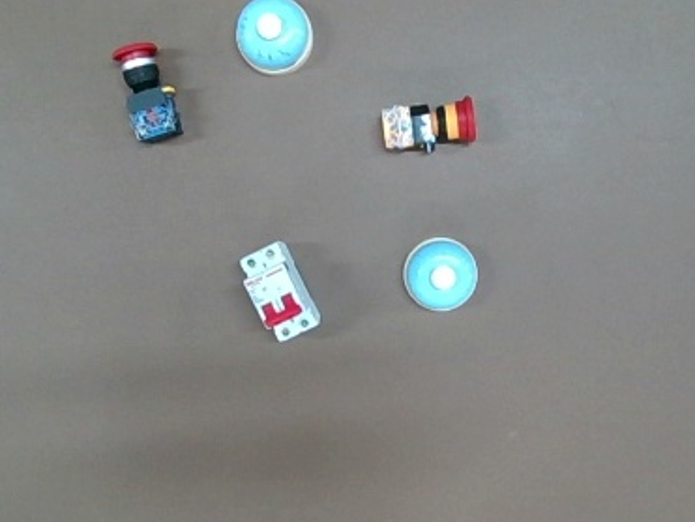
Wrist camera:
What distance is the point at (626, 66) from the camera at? 61.5 cm.
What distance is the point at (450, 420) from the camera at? 64.8 cm.
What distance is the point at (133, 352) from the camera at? 66.2 cm.
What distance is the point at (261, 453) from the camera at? 66.2 cm.
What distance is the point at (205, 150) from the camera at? 64.4 cm.
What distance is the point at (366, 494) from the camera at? 65.8 cm.
